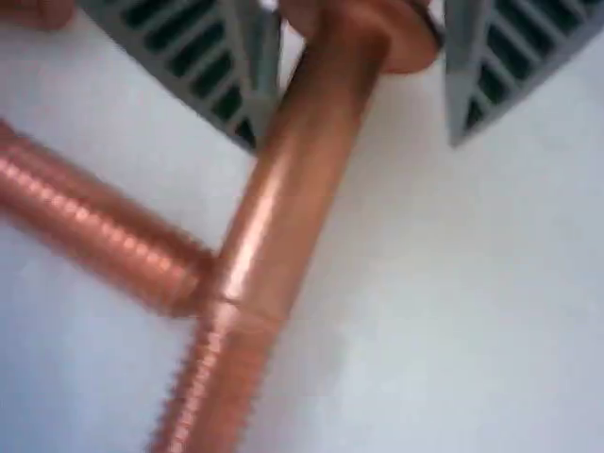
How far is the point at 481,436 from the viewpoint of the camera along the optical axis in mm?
151

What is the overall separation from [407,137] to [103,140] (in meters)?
0.09

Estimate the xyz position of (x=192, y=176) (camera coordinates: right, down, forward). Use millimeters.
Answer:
(-30, -13, 130)

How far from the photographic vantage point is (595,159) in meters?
0.12

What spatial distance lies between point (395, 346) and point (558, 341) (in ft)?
0.17

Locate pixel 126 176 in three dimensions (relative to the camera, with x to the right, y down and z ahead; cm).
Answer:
(-5.0, -1.4, 13.0)

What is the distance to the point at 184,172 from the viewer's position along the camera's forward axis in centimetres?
13.0

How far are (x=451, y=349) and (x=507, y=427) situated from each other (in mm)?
40

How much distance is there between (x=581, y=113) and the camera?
0.12 metres

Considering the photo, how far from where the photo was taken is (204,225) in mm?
135

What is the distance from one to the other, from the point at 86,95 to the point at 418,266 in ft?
0.36

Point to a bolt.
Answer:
(293,190)

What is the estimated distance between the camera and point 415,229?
0.418 ft

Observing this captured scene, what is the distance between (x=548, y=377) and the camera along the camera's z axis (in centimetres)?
14.2

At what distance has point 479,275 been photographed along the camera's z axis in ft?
0.43
